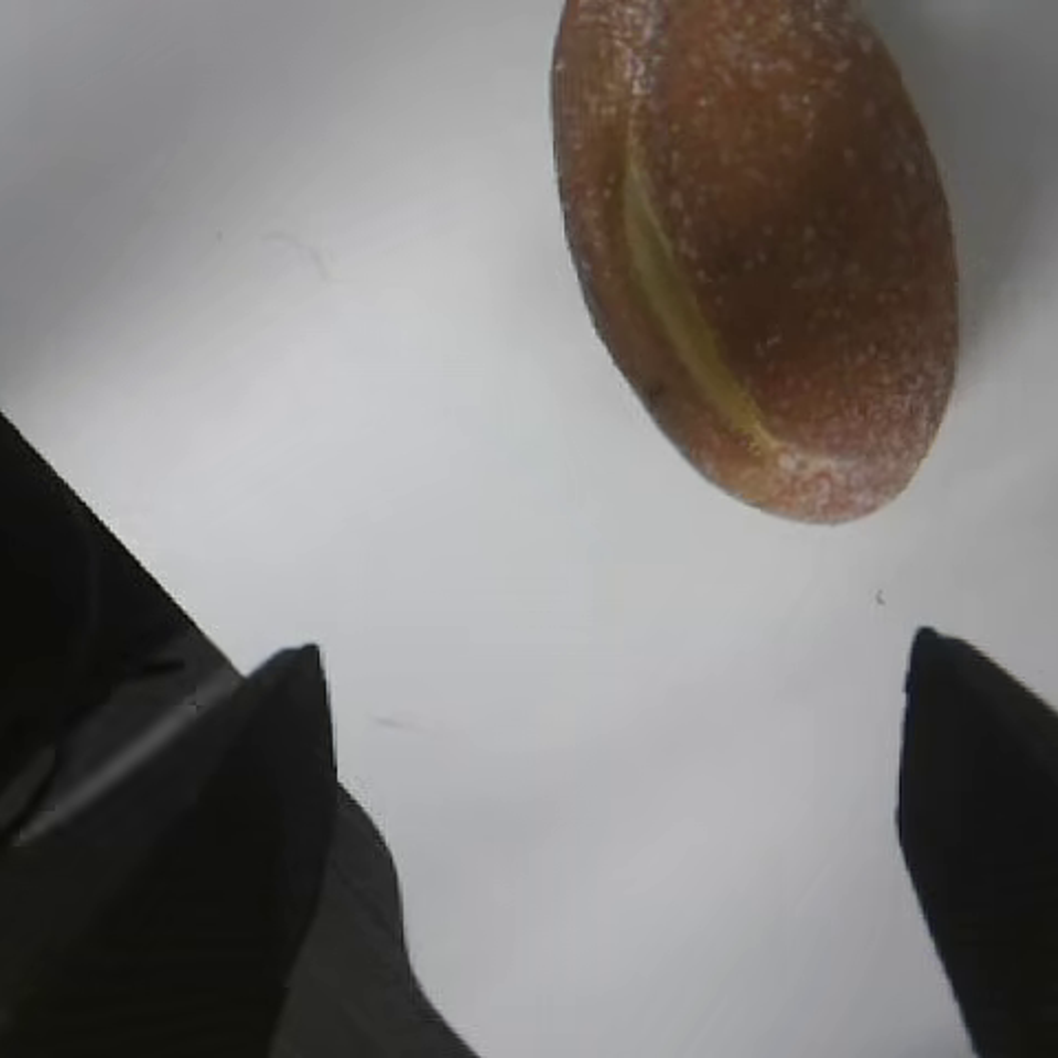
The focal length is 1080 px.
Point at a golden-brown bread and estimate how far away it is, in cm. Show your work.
Location: (759, 230)
Endpoints: (578, 265), (953, 252)
Size in the image = √((953 - 578)² + (265 - 252)²) = 375 px
True size ≈ 6.1 cm
Distance = focal length × true size / size in the image = 1080 × 6.1 / 375 = 17.6 cm
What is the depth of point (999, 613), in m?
0.252
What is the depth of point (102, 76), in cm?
22.5
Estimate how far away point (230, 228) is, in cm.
23.4
